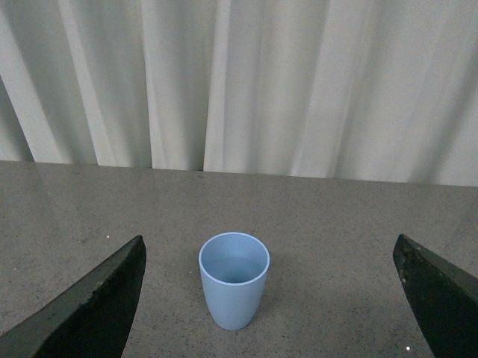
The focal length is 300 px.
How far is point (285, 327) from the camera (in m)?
0.37
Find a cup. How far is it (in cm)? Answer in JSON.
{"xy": [234, 260], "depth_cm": 38.8}
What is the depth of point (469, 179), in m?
0.68
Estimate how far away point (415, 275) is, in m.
0.09
